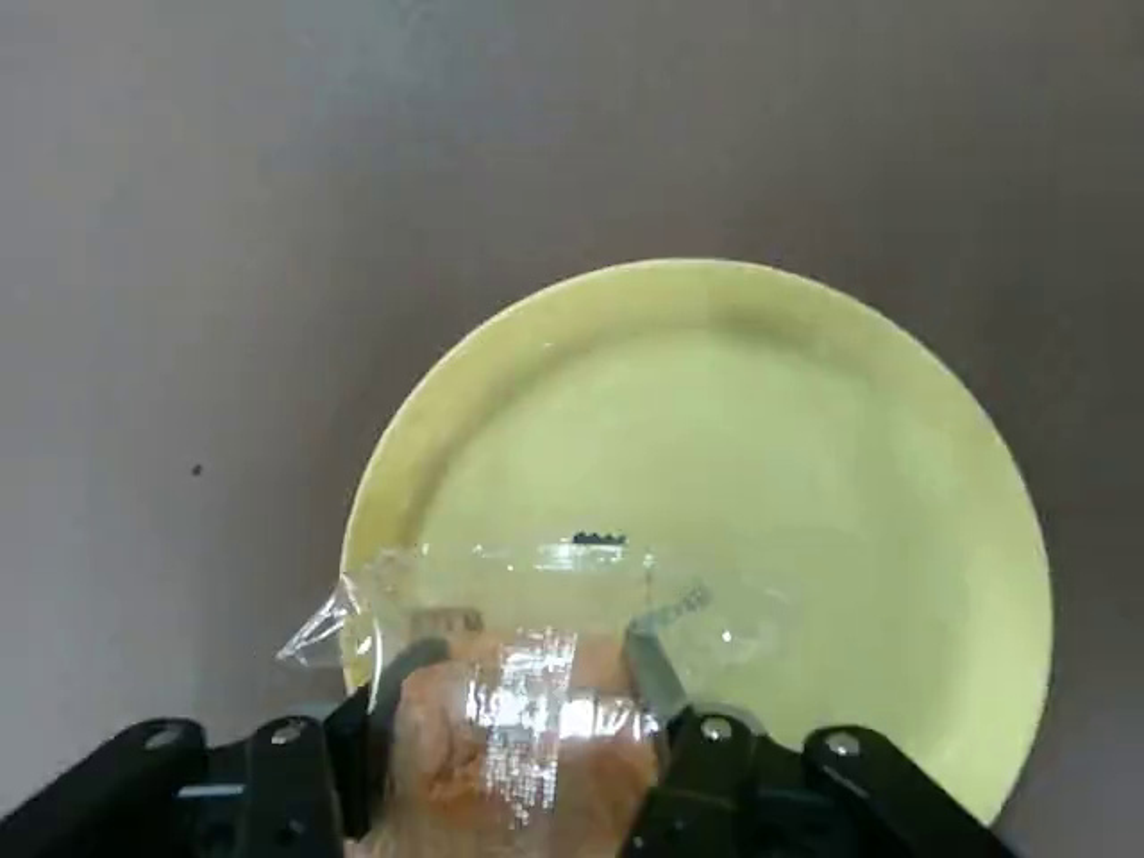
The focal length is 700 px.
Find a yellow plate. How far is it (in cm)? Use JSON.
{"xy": [733, 415], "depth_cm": 19.7}
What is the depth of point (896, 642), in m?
0.191
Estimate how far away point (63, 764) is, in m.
0.214
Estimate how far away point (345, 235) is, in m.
0.214
